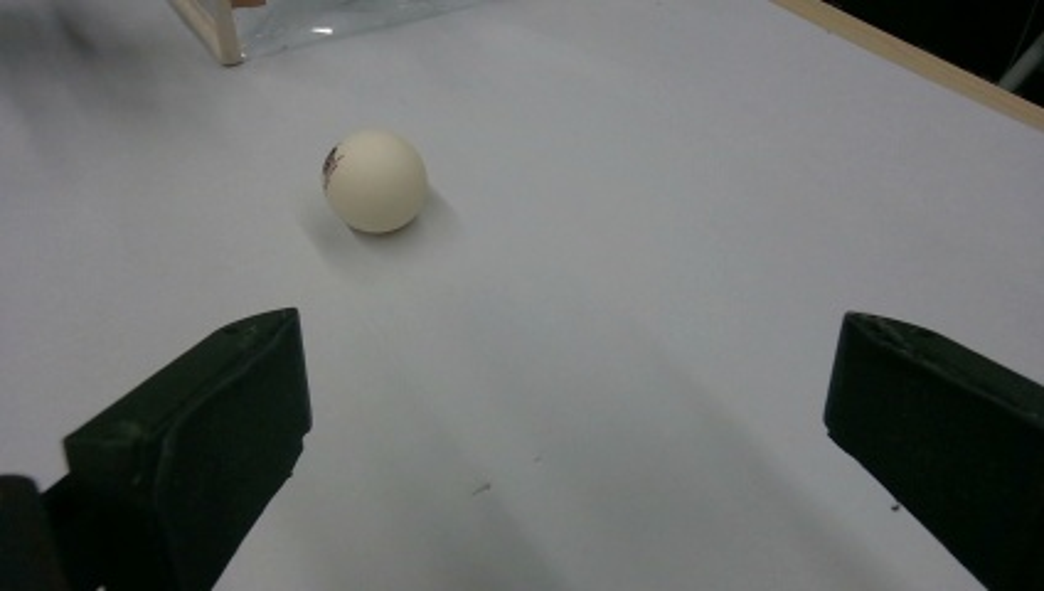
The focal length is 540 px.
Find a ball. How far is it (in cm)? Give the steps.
Position in the image: (375, 180)
Edge pixels: (323, 182), (427, 182)
Size in the image = 427 - 323 = 104 px
Actual size ≈ 3.8 cm
Depth = focal length × actual size / size in the image = 540 × 3.8 / 104 = 19.7 cm
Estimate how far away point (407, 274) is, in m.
0.21
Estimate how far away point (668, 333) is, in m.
0.20
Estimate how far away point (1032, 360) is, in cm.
20.6
